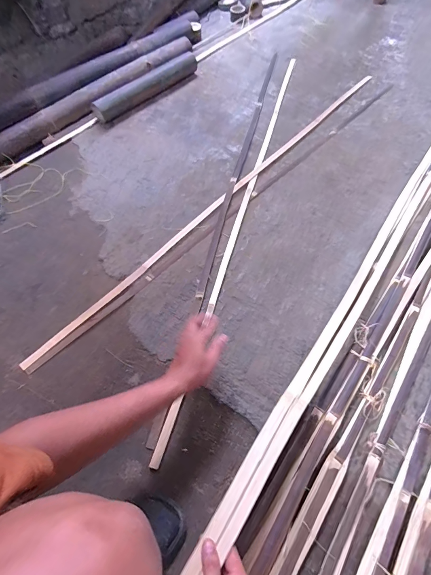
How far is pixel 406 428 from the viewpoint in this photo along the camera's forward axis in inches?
23.64

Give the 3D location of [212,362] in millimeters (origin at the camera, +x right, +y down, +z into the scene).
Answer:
(-5, 129, 538)

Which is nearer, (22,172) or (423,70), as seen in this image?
(22,172)

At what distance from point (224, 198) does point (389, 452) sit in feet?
2.34

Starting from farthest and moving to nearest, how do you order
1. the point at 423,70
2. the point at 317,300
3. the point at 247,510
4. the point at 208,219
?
the point at 423,70 > the point at 208,219 > the point at 317,300 > the point at 247,510

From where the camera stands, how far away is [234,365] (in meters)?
0.68

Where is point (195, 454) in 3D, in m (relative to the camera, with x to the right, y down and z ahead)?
(-0.038, 0.317, 0.598)

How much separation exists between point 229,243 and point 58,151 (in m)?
0.70

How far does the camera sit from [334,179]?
0.96 metres

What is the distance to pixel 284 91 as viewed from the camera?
1.18 m

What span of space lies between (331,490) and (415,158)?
953 millimetres

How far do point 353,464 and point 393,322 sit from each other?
0.31 metres

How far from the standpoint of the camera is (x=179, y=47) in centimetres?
124.4

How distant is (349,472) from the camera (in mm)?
572

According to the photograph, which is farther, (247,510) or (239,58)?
(239,58)

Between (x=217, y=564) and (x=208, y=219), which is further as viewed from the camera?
(x=208, y=219)

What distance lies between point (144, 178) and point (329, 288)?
65.1cm

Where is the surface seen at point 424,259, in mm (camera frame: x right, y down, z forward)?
(514, -68, 775)

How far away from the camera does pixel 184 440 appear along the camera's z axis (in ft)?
2.00

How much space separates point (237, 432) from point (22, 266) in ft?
2.26

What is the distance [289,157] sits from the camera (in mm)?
1008

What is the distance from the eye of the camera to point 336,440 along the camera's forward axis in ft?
1.94

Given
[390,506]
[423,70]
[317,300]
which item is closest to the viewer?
[390,506]
